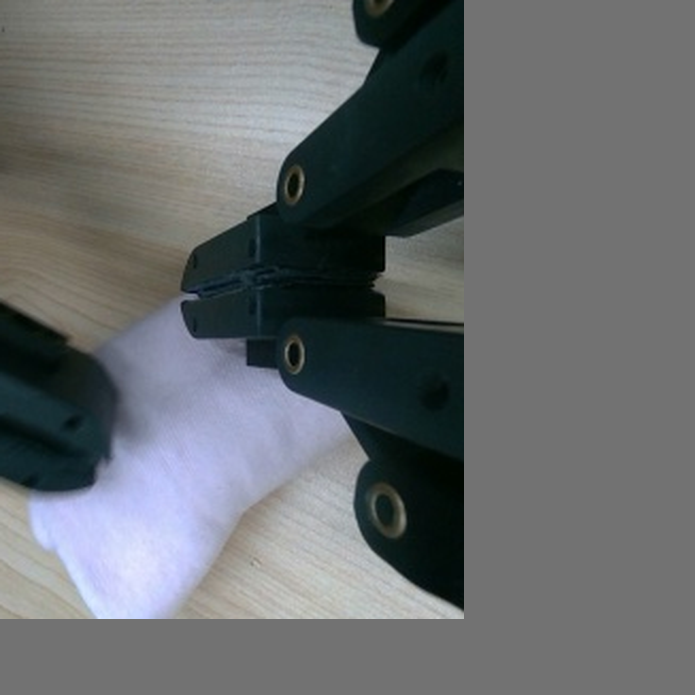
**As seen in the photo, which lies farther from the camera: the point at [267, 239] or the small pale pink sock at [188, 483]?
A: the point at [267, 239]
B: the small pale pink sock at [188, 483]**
B: the small pale pink sock at [188, 483]

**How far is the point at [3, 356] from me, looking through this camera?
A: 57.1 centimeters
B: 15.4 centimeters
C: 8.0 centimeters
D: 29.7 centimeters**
C: 8.0 centimeters

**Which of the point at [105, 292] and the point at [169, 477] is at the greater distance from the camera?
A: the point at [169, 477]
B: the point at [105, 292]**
B: the point at [105, 292]

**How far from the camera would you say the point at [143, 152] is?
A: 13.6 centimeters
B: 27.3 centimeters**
A: 13.6 centimeters

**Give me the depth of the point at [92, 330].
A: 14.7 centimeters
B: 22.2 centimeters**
A: 14.7 centimeters

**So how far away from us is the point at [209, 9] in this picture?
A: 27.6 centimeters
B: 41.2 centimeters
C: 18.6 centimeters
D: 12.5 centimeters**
D: 12.5 centimeters

